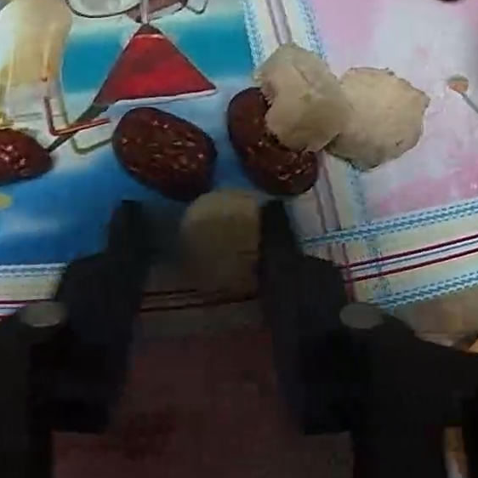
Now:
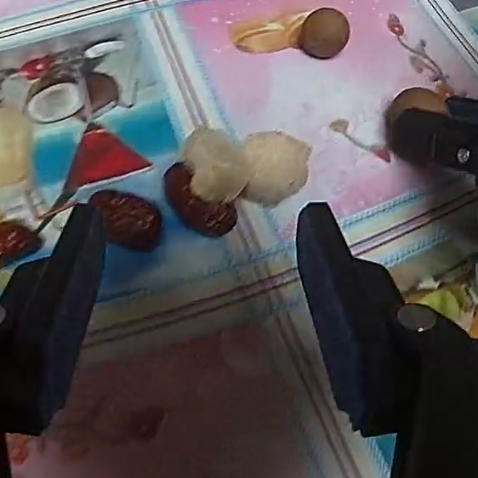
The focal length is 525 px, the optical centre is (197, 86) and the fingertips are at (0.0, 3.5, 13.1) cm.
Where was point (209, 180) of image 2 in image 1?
[294, 115]
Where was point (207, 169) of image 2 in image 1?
[295, 98]
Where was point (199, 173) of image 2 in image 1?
[281, 102]
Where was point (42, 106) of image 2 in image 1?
out of view
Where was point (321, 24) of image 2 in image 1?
out of view
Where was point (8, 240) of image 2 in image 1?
[4, 152]
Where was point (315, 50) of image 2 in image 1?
out of view
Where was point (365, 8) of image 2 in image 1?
out of view
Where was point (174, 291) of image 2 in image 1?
[215, 263]
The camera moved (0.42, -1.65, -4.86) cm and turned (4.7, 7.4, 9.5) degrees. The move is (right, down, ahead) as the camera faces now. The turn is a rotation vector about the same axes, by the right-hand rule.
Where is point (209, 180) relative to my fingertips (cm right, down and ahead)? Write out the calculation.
Match in image 1: (294, 115)
Lens distortion: small
Without the rotation = (294, 115) rotated by (-4.7, -7.4, -9.5) degrees = (233, 147)
Disparity in y = 147 − 180 = -33 px
Pixels from centre = 147 − 86 = 61 px
Depth = (focal length × move down − pixels from centre × move ahead) ÷ disparity = (525 × (-1.65) − 61 × (-4.86)) ÷ (-33) = (-866.25 − (-296.46)) ÷ (-33) = -569.79 ÷ (-33) = 17.3 cm
Right of the camera = (x − centre x) × depth ÷ focal length = (209 − 197) × 17.3 ÷ 525 = 0.4 cm
Down from the camera = (y − centre y) × depth ÷ focal length = (180 − 86) × 17.3 ÷ 525 = 3.1 cm
From the fingertips = (right, down, depth) − fingertips = (0.4, 3.1, 17.3) − (0.0, 3.5, 13.1) = (0.4, -0.4, 4.2) cm
Is that point where the fingertips would close? no
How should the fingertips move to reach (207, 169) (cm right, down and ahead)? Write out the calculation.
Match in image 1: (295, 98)
Lens distortion: small
Without the rotation = (295, 98) rotated by (-4.7, -7.4, -9.5) degrees = (231, 130)
Disparity in y = 130 − 169 = -39 px
Pixels from centre = 130 − 86 = 44 px
Depth = (focal length × move down − pixels from centre × move ahead) ÷ disparity = (525 × (-1.65) − 44 × (-4.86)) ÷ (-39) = (-866.25 − (-213.84)) ÷ (-39) = -652.41 ÷ (-39) = 16.7 cm
Right of the camera = (x − centre x) × depth ÷ focal length = (207 − 197) × 16.7 ÷ 525 = 0.3 cm
Down from the camera = (y − centre y) × depth ÷ focal length = (169 − 86) × 16.7 ÷ 525 = 2.6 cm
From the fingertips = (right, down, depth) − fingertips = (0.3, 2.6, 16.7) − (0.0, 3.5, 13.1) = (0.3, -0.9, 3.6) cm
Is that point where the fingertips would close? no
